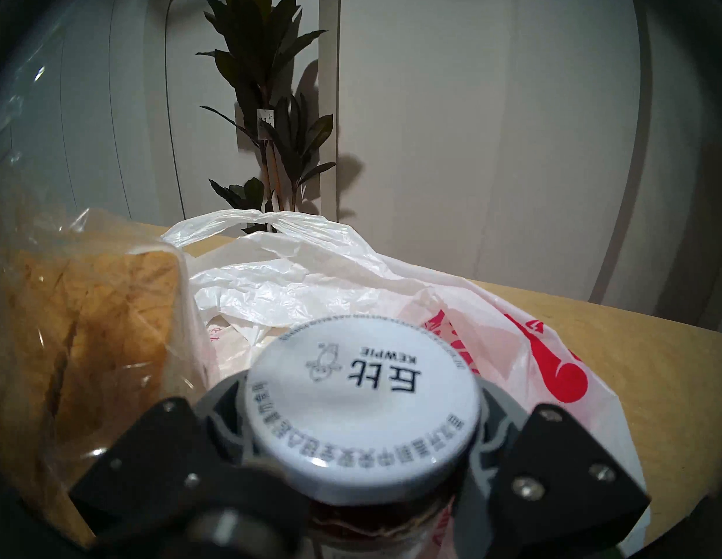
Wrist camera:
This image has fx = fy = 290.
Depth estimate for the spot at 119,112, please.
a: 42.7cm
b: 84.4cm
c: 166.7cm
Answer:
c
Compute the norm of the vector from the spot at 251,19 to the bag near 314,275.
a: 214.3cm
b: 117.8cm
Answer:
b
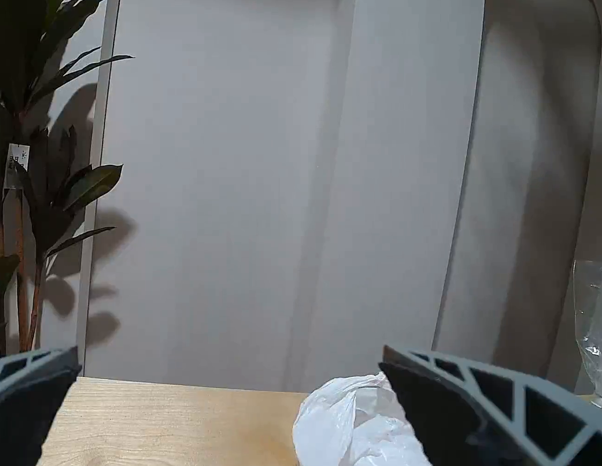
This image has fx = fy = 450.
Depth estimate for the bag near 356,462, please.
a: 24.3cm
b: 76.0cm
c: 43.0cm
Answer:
c
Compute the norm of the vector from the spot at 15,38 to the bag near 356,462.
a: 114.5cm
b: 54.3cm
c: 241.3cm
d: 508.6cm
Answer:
a
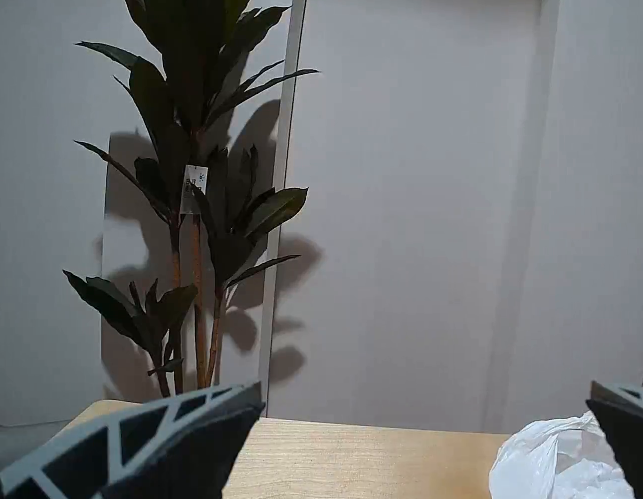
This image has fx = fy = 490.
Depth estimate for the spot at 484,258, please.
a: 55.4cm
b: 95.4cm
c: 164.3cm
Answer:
c
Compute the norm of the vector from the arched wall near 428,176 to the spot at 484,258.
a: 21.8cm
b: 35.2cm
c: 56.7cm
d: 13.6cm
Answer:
b
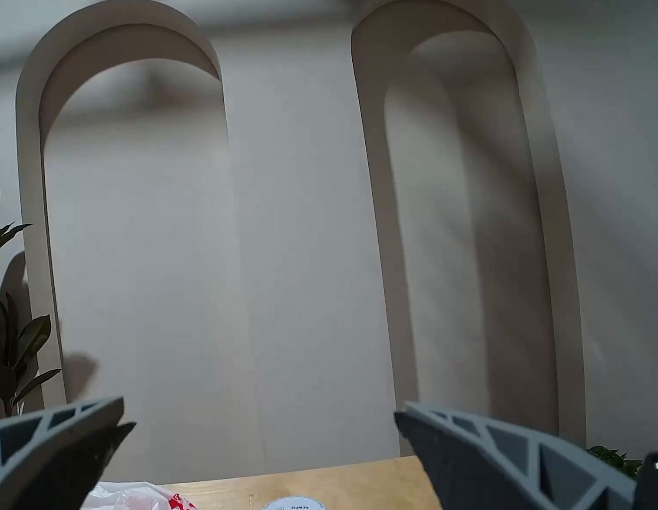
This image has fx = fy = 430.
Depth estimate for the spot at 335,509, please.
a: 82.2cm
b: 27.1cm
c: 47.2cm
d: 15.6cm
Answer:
c
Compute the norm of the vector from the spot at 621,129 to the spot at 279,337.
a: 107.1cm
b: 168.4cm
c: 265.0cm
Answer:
b
